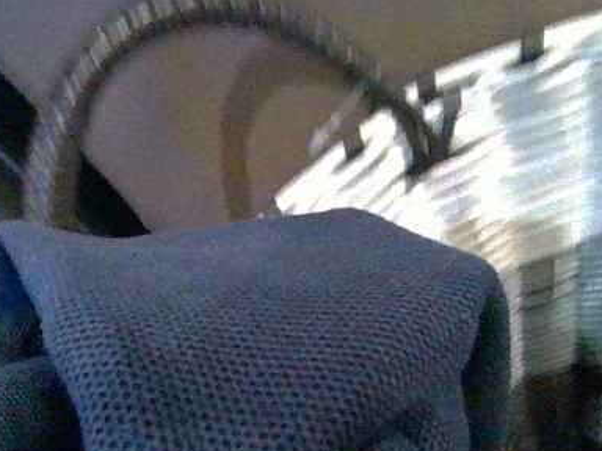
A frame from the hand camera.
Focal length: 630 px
The direct distance between the looped handle located at (209,7) and the clothes located at (257,406) works out to 141 millimeters.
Relative to the camera, the looped handle located at (209,7) sits at a depth of 175 millimeters.
The depth of the clothes located at (257,406) is 59 millimeters.
